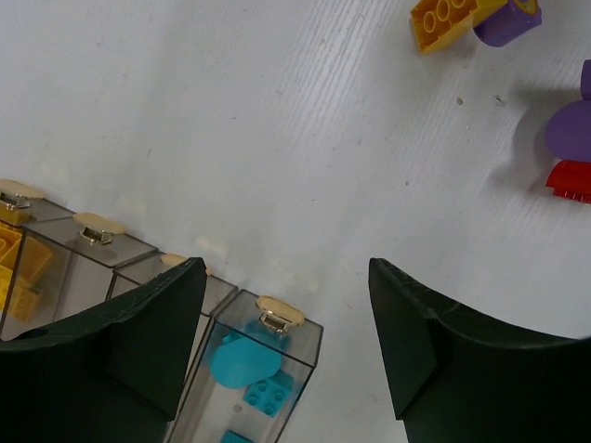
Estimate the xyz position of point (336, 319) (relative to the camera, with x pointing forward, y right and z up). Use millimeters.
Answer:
(307, 35, -84)

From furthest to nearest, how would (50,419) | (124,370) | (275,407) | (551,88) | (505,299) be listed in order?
(275,407)
(505,299)
(551,88)
(124,370)
(50,419)

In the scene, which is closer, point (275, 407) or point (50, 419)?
point (50, 419)

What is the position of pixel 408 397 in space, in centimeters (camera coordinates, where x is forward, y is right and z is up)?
(9.4, 3.0, -4.6)

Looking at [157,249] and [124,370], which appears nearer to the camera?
[124,370]

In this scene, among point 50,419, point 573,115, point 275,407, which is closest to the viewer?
point 50,419

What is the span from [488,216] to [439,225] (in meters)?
0.037

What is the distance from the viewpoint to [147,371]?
0.095m

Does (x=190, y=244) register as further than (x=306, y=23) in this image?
Yes

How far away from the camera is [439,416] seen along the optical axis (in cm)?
7.5

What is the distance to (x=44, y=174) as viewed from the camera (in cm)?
33.1

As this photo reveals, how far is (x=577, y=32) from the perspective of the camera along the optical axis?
0.250m

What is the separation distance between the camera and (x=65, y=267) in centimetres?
33.9

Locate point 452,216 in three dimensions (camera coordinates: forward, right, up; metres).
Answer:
(0.281, 0.122, 0.004)

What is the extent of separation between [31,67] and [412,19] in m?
0.321

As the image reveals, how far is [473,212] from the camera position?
0.278 meters

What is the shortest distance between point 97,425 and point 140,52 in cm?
30.3

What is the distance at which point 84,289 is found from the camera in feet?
1.118

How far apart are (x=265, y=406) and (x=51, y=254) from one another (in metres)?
0.232

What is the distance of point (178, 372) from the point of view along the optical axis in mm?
119

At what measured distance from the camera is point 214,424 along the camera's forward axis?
0.339 metres

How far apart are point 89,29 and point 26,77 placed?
74 mm

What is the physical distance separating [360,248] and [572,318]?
0.567 feet
